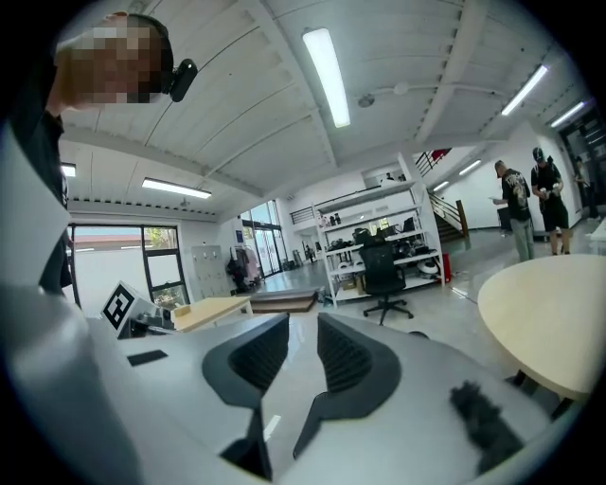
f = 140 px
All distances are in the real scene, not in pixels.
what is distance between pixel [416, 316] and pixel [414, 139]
3.35 m.
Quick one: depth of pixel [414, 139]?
2.17 m.
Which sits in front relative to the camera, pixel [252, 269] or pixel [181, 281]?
Pixel [181, 281].
